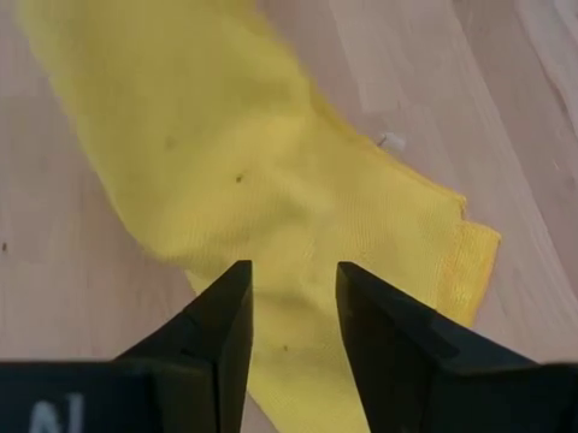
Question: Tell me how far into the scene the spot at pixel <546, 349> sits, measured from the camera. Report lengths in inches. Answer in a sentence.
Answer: In this image, the depth of the spot at pixel <546, 349> is roughly 9.3 inches.

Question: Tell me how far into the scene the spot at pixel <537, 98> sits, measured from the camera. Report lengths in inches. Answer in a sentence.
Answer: In this image, the depth of the spot at pixel <537, 98> is roughly 11.4 inches.

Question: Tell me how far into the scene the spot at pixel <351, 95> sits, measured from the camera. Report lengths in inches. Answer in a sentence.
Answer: In this image, the depth of the spot at pixel <351, 95> is roughly 10.7 inches.

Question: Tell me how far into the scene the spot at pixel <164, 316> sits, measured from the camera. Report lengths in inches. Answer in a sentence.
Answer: In this image, the depth of the spot at pixel <164, 316> is roughly 8.4 inches.

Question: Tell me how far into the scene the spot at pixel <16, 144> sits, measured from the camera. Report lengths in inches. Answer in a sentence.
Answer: In this image, the depth of the spot at pixel <16, 144> is roughly 9.1 inches.

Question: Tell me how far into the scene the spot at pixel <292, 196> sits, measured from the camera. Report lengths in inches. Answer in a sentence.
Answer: In this image, the depth of the spot at pixel <292, 196> is roughly 8.8 inches.

